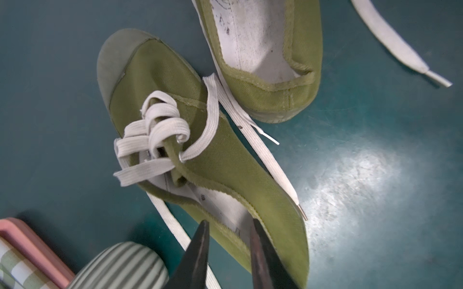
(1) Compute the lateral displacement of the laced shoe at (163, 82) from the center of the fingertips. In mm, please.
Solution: About 57 mm left, I think.
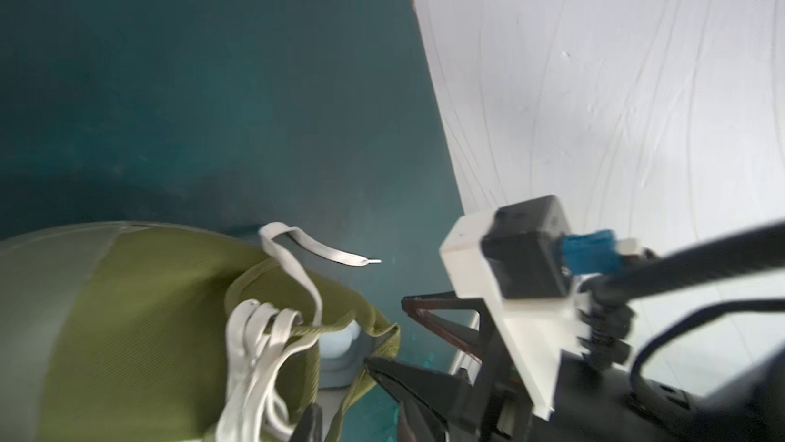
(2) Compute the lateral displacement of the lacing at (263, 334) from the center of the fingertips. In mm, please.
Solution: About 44 mm left, I think.
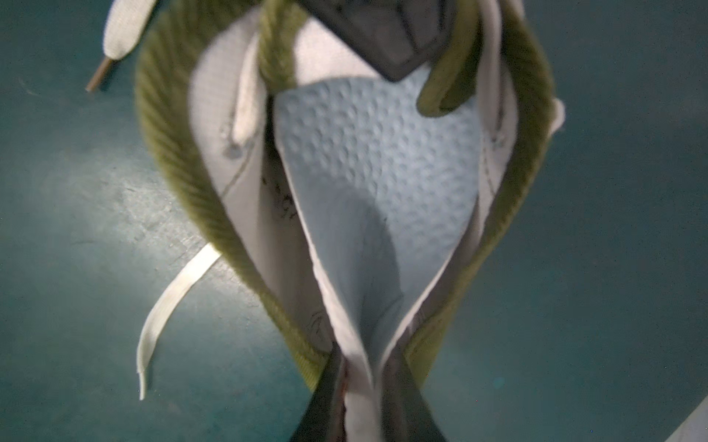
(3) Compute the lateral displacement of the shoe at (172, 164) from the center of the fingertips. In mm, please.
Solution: About 38 mm left, I think.
